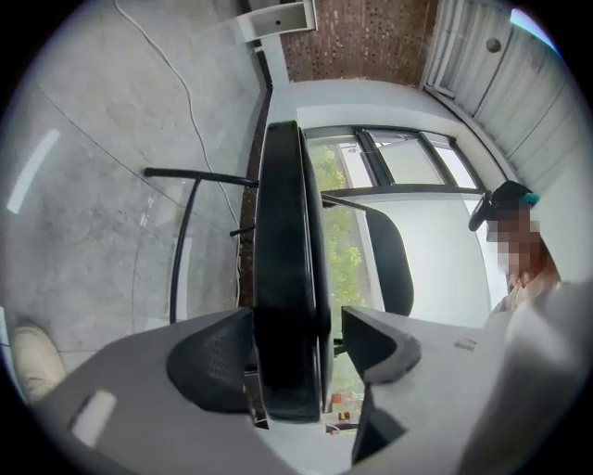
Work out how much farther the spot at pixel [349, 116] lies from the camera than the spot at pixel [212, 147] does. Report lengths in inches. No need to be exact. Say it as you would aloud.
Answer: twenty-four inches
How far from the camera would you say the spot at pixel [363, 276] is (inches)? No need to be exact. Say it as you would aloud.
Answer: thirty-five inches
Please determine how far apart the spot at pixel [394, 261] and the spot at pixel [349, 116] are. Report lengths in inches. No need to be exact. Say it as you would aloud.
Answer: fifty-nine inches
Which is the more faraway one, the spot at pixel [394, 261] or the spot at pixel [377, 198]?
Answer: the spot at pixel [377, 198]
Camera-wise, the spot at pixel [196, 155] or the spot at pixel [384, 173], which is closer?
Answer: the spot at pixel [196, 155]
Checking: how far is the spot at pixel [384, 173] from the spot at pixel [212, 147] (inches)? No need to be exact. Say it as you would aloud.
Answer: forty-eight inches
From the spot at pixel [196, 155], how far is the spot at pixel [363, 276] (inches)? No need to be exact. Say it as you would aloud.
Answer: forty-four inches
